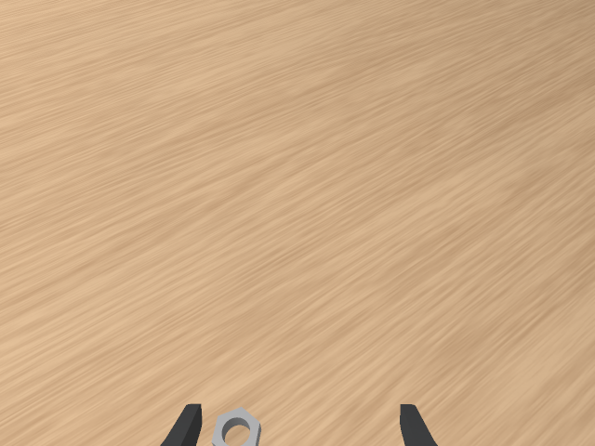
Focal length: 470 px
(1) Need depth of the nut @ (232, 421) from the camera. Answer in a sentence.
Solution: The camera is separated from the nut @ (232, 421) by 143mm.
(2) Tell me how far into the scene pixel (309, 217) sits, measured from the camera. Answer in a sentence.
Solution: The estimated depth of pixel (309, 217) from the camera is 203mm.
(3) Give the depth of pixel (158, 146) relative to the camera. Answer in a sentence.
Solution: The depth at pixel (158, 146) is 236mm.
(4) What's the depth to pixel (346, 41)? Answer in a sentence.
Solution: The camera's distance to pixel (346, 41) comes out to 303mm.
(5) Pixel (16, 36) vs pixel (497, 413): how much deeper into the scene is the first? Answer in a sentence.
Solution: Pixel (16, 36) is more remote from the camera than pixel (497, 413) by 166mm.
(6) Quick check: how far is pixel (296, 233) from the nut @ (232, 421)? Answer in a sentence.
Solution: The straight-line distance between pixel (296, 233) and the nut @ (232, 421) is 80mm.
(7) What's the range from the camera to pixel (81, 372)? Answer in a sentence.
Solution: The image puts pixel (81, 372) at a depth of 159mm.
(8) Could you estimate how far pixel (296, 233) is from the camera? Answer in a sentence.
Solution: The depth at pixel (296, 233) is 197mm.
